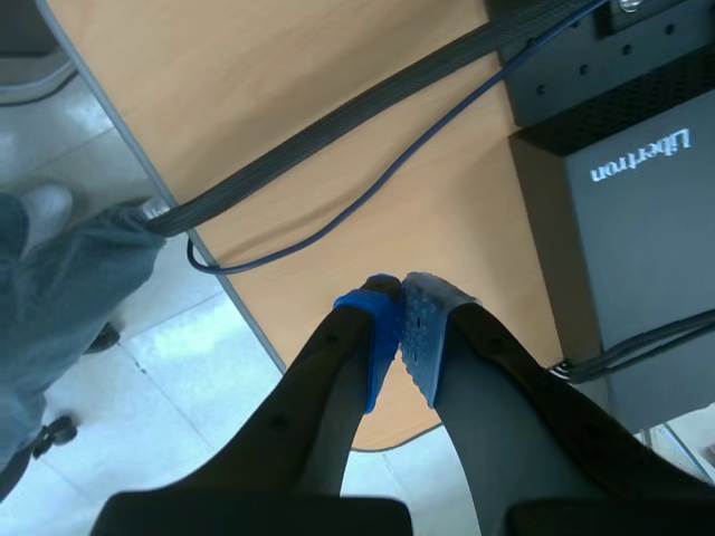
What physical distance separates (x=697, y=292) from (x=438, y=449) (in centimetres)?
128.7

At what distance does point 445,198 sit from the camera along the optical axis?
0.32 meters

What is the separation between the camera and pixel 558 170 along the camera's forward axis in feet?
0.82

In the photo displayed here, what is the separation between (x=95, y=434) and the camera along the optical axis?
1.26 meters

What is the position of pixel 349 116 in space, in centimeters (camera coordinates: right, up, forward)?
(-0.7, 9.6, 26.3)

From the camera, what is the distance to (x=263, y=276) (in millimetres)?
332

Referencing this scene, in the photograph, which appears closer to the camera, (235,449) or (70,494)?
(235,449)

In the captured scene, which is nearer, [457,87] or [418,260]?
[457,87]

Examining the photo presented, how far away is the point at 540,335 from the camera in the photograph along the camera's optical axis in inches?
15.20

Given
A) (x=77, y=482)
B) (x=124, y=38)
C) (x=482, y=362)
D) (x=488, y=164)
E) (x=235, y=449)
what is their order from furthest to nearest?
(x=77, y=482) → (x=488, y=164) → (x=124, y=38) → (x=482, y=362) → (x=235, y=449)

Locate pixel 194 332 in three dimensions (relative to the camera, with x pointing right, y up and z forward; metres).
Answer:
(-0.437, -0.148, 1.157)

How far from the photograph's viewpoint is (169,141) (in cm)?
28.2

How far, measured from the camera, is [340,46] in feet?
0.89

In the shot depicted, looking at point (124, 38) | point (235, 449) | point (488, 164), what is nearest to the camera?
point (235, 449)

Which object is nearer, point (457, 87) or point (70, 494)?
point (457, 87)

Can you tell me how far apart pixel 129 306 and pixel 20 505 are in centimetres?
82.7

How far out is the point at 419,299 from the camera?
0.12m

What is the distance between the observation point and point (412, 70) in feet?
0.83

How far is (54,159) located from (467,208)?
98.6 cm

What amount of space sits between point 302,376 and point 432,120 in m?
0.26

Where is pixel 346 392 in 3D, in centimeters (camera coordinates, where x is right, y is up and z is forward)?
(-0.3, -2.4, 9.0)

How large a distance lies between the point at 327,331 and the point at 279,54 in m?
0.23

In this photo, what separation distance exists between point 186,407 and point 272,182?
45.06 inches
